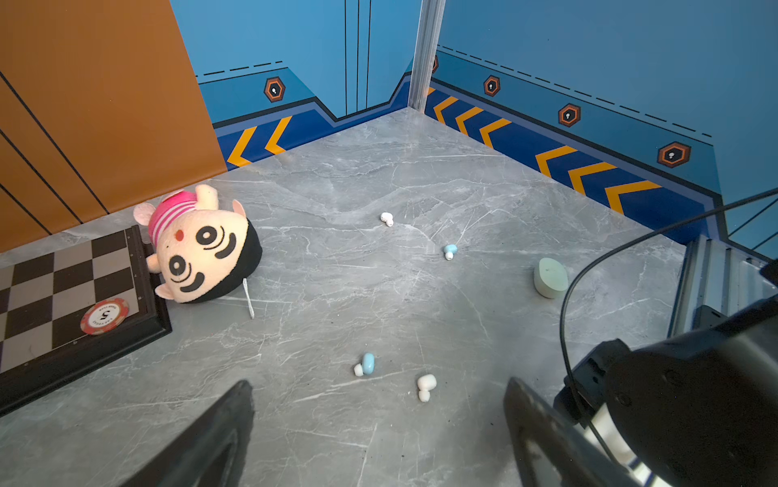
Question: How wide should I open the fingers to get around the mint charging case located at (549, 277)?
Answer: 49 mm

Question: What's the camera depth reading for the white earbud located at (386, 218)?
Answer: 478 mm

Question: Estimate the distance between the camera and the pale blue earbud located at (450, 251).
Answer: 437 mm

